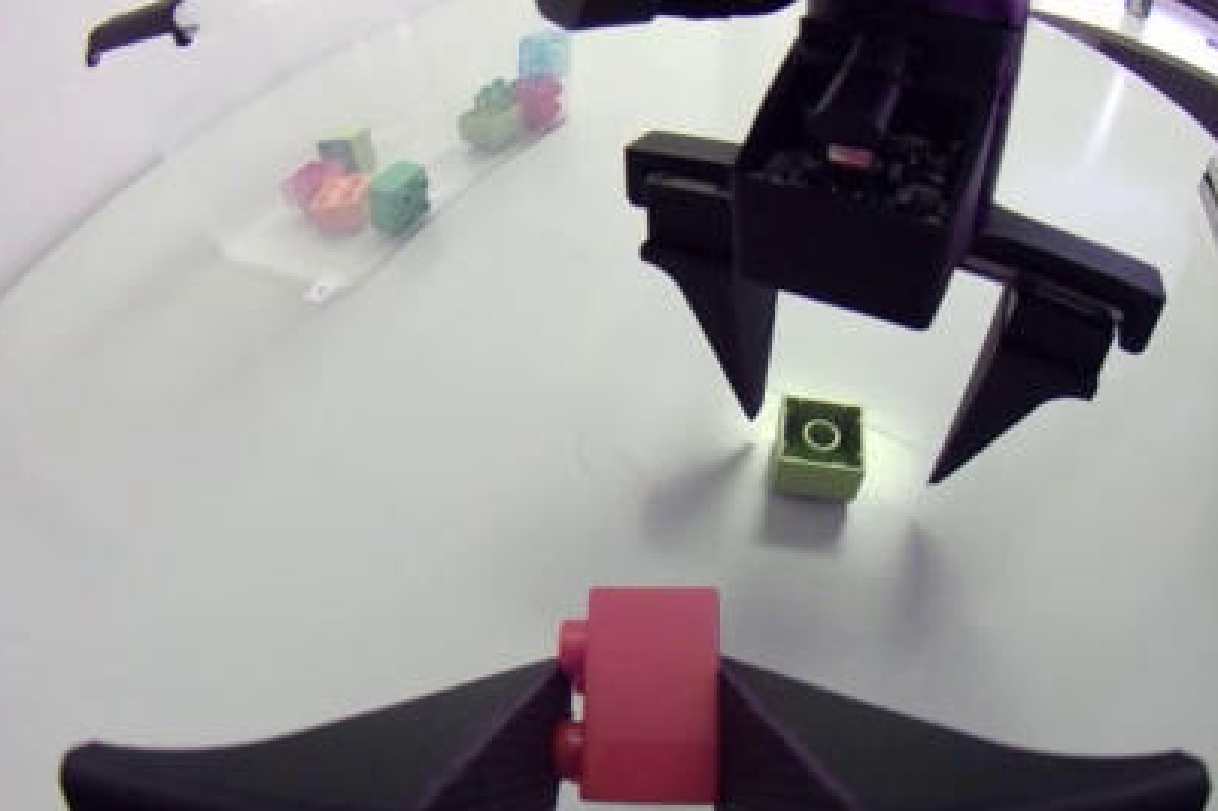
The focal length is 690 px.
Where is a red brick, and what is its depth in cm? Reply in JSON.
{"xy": [654, 681], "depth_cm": 9.8}
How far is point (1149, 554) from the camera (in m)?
0.228
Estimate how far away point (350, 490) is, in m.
0.260
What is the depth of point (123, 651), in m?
0.218
